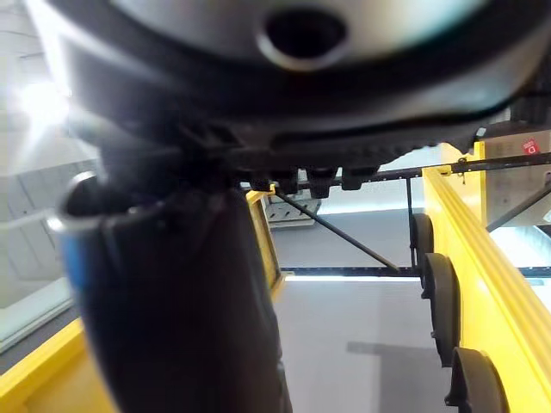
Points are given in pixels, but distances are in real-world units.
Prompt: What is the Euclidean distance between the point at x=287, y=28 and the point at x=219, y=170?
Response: about 3.3 cm

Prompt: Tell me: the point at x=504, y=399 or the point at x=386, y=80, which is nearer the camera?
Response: the point at x=386, y=80

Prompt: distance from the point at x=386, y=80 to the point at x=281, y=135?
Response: about 2.4 cm

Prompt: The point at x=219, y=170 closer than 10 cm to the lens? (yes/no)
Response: yes

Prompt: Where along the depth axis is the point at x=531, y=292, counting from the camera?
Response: about 7.0 cm

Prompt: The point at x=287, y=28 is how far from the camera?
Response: about 4.8 cm

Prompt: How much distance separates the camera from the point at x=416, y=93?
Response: about 5.3 cm

